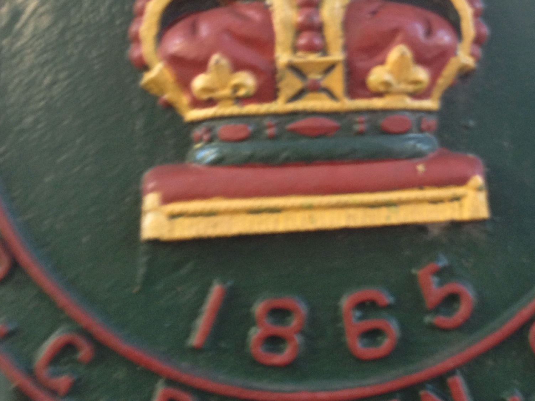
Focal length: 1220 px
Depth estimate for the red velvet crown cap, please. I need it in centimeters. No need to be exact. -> 79
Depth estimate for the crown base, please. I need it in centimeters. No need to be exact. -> 78
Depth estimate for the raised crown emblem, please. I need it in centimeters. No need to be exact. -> 79
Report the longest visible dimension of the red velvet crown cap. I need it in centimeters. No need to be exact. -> 19
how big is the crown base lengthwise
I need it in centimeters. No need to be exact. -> 22
